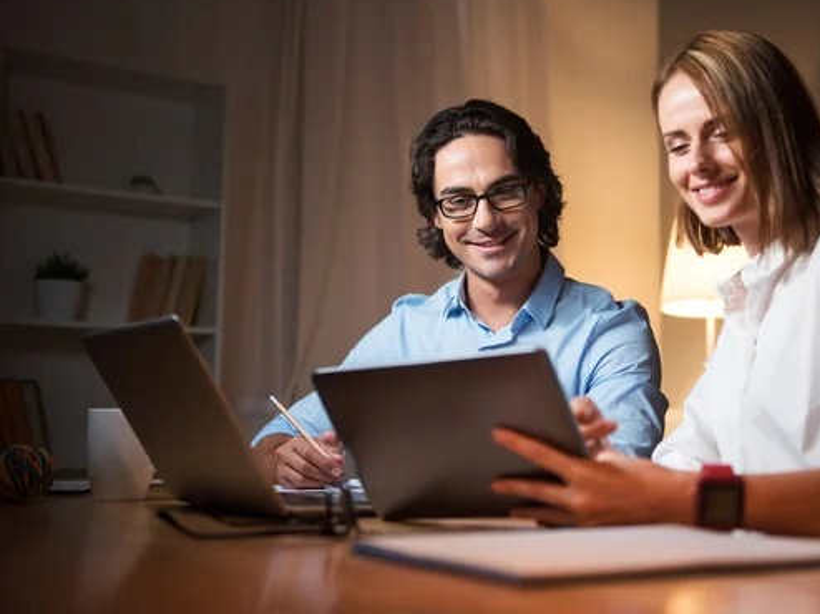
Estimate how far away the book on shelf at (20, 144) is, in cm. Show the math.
Opposite edges: (13, 112), (29, 178)
Real size ≈ 21.1 cm
Size in the image = √((29 - 13)² + (178 - 112)²) = 68 px
Focal length ≈ 1070 px
Depth = focal length · real size / size in the image = 1070 · 21.1 / 68 = 332.0 cm
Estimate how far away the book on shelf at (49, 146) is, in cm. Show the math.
Opposite edges: (39, 110), (60, 182)
Real size ≈ 23.3 cm
Size in the image = √((60 - 39)² + (182 - 110)²) = 75 px
Depth = focal length · real size / size in the image = 1070 · 23.3 / 75 = 332.4 cm
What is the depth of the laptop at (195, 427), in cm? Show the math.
Opposite edges: (128, 323), (236, 512)
Real size ≈ 24.4 cm
Size in the image = √((236 - 128)² + (512 - 323)²) = 218 px
Depth = focal length · real size / size in the image = 1070 · 24.4 / 218 = 119.8 cm
